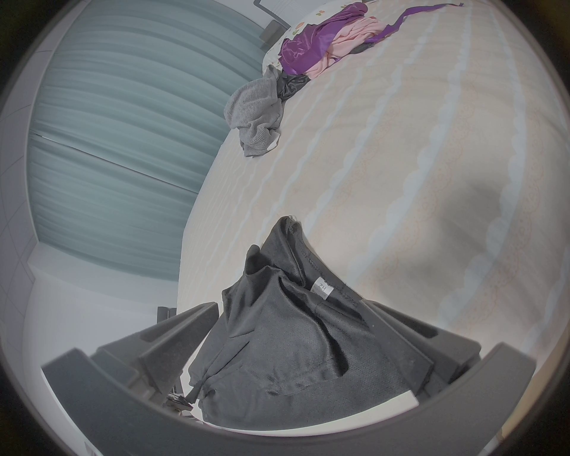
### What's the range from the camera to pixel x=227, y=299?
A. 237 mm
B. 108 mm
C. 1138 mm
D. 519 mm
A

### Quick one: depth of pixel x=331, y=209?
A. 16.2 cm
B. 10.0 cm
A

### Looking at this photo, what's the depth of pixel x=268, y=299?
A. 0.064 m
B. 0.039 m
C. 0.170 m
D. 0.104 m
C

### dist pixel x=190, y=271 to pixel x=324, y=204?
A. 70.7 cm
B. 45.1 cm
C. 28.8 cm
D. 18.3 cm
A

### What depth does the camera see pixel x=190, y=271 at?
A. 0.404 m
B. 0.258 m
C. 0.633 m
C

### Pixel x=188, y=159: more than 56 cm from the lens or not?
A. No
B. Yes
B

